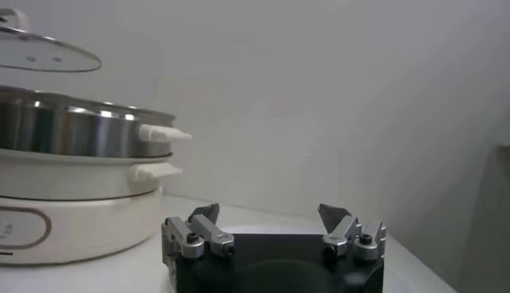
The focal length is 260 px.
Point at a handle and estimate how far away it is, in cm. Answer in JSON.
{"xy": [154, 134], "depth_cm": 38.2}
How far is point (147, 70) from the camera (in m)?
0.748
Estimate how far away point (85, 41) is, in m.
0.759
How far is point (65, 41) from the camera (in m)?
0.765
